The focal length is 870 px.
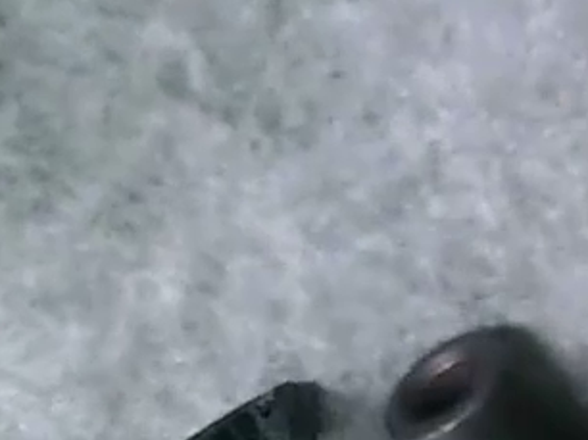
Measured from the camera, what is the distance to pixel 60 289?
124 mm

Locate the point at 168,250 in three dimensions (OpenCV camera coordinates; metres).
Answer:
(-0.017, 0.004, 0.120)

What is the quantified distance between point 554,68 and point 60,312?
75 millimetres

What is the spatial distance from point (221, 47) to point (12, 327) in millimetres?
51

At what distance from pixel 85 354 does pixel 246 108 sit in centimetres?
4.4

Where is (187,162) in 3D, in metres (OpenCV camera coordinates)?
(-0.014, -0.007, 0.115)

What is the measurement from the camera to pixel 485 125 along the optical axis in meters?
0.111

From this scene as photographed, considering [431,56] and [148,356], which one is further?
[148,356]

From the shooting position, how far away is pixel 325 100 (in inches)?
4.36

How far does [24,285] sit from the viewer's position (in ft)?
0.407

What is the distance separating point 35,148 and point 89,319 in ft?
0.084

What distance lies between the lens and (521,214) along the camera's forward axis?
115 millimetres

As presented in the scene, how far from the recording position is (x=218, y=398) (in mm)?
130

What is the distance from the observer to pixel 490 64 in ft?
0.353

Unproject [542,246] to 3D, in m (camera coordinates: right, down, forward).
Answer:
(0.034, 0.004, 0.117)

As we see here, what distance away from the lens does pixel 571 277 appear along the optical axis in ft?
0.387

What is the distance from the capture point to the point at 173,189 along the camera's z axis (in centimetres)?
11.7

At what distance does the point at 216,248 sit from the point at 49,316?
2.7cm

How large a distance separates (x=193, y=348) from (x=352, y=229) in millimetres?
30
